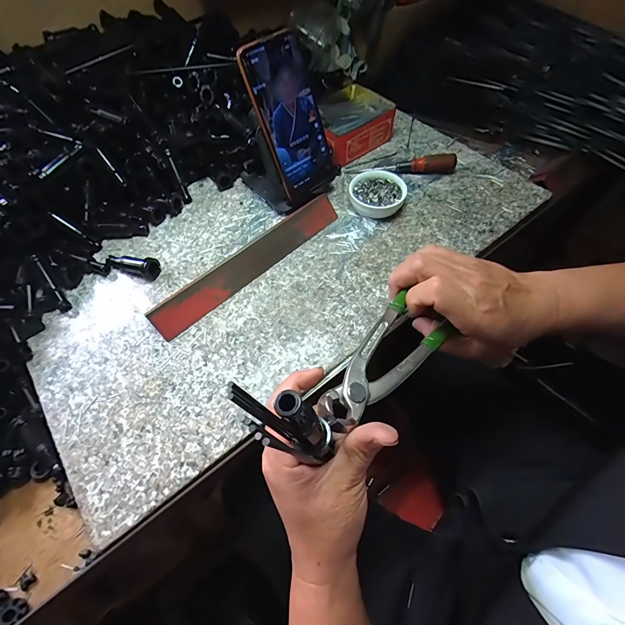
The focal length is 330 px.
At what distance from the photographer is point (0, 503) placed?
0.989ft

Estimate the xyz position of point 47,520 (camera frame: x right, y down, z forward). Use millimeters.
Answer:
(-234, 184, 293)

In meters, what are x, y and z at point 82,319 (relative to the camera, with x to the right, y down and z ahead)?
(-0.260, 0.008, 0.375)

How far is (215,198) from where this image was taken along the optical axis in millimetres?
475

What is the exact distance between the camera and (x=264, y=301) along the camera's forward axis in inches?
14.86

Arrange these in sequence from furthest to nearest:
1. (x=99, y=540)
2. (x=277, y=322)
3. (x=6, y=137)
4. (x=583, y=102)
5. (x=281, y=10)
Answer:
(x=281, y=10) → (x=583, y=102) → (x=6, y=137) → (x=277, y=322) → (x=99, y=540)

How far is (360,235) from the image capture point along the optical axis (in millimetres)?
424

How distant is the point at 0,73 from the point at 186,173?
265 mm

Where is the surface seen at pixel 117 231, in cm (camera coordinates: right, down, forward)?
(-25.3, -10.5, 43.0)

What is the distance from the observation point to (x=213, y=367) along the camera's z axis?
336 mm

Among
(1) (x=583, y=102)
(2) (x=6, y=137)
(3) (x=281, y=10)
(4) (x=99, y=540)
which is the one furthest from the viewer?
(3) (x=281, y=10)

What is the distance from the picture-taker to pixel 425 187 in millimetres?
472

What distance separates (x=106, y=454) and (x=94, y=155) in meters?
0.366

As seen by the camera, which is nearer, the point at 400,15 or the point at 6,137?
the point at 6,137

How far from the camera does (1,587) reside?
0.265m

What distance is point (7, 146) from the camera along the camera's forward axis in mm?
389

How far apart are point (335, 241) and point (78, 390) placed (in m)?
0.324

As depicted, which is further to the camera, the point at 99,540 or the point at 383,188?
the point at 383,188

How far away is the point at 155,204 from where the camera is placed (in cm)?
45.1

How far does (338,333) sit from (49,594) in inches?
12.71

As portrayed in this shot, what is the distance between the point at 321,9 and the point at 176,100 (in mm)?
388

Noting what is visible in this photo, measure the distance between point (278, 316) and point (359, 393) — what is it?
17.0 centimetres
